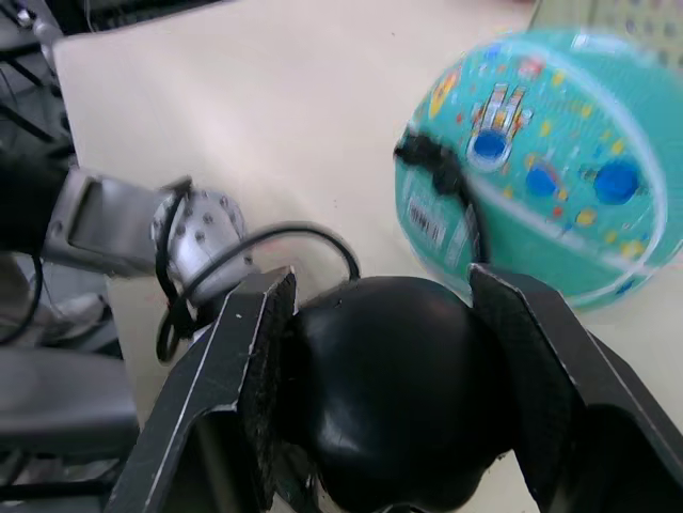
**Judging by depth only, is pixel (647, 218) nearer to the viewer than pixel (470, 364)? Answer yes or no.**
No

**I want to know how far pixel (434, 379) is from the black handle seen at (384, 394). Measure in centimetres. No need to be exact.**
Close to 1 centimeter.

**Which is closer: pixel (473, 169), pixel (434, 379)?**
Pixel (434, 379) is nearer.

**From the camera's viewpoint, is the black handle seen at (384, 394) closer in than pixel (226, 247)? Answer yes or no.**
Yes

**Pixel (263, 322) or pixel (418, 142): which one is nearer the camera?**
Pixel (263, 322) sits closer.

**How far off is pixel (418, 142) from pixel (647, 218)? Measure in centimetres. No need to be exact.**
Best guess: 12 centimeters.

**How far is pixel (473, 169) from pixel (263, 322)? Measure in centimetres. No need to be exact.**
Estimated: 18 centimeters.

